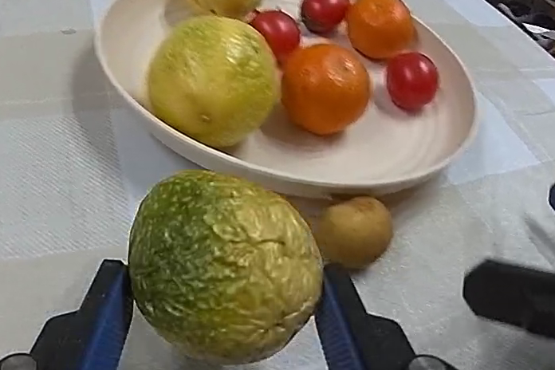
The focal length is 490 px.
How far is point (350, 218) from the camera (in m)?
0.165
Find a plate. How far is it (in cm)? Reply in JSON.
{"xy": [392, 147], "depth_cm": 22.8}
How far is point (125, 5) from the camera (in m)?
0.257
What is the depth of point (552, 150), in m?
0.256
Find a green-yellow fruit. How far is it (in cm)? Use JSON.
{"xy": [224, 259], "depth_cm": 10.1}
